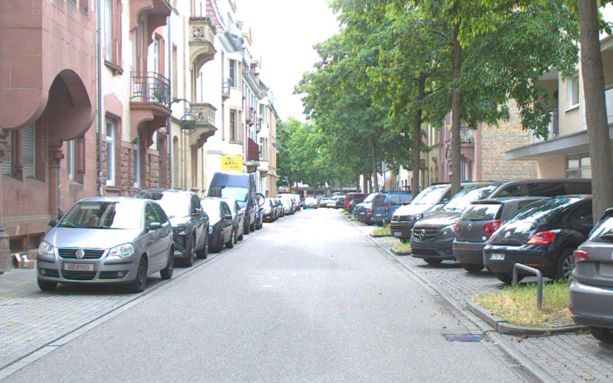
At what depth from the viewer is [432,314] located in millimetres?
11909

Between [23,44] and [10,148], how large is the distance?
6.43 feet

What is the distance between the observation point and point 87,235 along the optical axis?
556 inches

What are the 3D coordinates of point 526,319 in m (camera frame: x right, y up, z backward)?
(2.59, -1.44, -10.38)

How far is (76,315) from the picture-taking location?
1141 cm

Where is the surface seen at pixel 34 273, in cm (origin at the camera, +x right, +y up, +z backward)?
(-517, -148, -1734)

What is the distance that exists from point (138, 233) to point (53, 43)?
5.44 meters

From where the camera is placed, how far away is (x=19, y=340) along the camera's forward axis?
30.6 feet

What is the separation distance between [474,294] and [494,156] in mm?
36650

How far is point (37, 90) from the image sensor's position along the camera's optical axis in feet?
57.0

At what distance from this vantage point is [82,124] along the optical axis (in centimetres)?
2105

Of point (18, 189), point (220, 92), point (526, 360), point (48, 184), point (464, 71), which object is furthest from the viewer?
point (220, 92)

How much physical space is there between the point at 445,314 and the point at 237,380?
496 cm

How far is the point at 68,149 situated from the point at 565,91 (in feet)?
68.0

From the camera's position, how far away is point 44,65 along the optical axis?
17481 millimetres

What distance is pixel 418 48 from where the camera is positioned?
92.1 ft

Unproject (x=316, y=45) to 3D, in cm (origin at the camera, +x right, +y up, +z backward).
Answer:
(73, 976, -6289)

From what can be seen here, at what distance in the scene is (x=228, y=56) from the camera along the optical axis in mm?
61137

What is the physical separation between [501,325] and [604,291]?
2.08 metres

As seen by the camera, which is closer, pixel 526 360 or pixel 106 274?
pixel 526 360

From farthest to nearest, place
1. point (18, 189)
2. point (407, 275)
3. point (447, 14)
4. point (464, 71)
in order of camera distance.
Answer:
1. point (464, 71)
2. point (18, 189)
3. point (407, 275)
4. point (447, 14)

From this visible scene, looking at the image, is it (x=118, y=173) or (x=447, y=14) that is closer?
(x=447, y=14)

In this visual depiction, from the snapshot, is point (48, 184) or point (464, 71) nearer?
point (48, 184)
